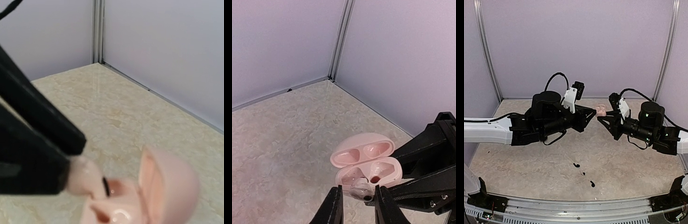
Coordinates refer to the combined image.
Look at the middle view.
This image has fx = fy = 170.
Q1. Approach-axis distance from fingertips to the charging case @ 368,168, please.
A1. 0.02m along the approach axis.

